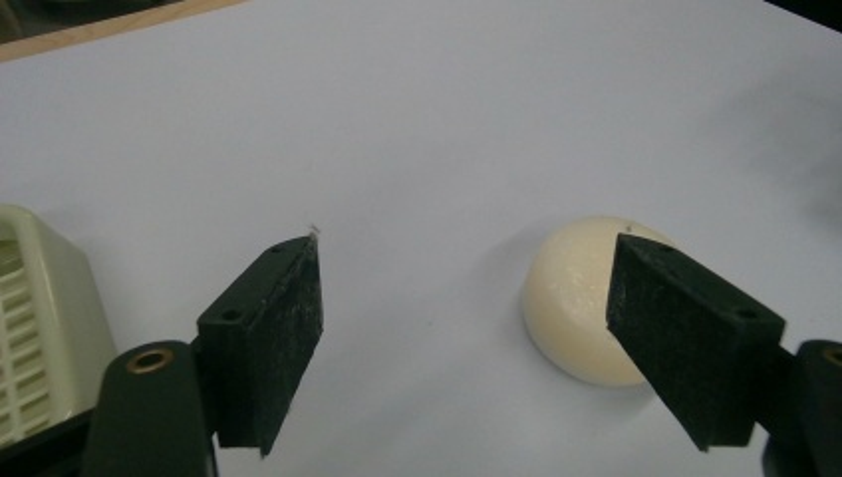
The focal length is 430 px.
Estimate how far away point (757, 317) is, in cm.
6.5
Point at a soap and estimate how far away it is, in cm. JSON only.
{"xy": [568, 279], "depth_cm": 15.9}
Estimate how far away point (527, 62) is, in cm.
30.6
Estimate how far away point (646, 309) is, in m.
0.085
